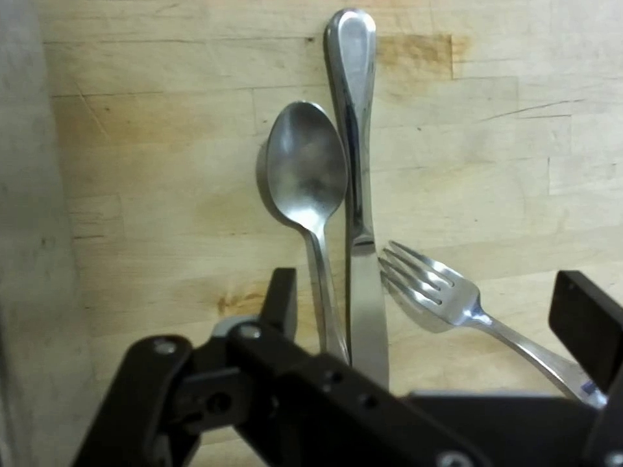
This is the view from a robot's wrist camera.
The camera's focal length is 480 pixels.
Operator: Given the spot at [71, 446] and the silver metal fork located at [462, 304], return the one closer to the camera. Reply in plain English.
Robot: For the spot at [71, 446] versus the silver metal fork located at [462, 304], closer to the camera is the spot at [71, 446].
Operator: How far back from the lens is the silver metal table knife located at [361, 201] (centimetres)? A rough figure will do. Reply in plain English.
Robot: Looking through the camera, the silver metal table knife located at [361, 201] is about 26 cm away.
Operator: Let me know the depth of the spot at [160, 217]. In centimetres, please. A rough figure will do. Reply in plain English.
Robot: Relative to the camera, the spot at [160, 217] sits at a depth of 24 cm.
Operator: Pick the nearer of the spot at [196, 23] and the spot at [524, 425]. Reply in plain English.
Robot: Comparing how far the spot at [196, 23] and the spot at [524, 425] are from the camera, the nearer is the spot at [524, 425].
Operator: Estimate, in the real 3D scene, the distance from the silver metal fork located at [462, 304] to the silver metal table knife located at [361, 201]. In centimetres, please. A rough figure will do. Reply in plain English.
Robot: From the silver metal fork located at [462, 304] to the silver metal table knife located at [361, 201] it is 9 cm.
